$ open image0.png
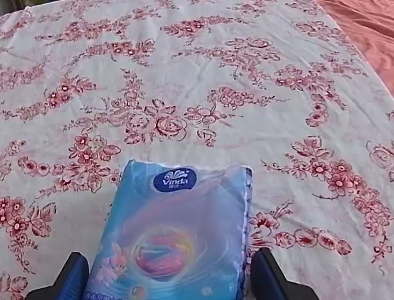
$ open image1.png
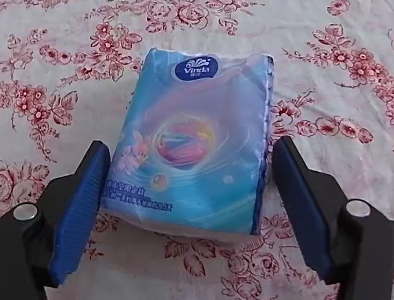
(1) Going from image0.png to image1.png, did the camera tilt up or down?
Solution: down
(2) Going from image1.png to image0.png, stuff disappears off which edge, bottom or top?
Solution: bottom
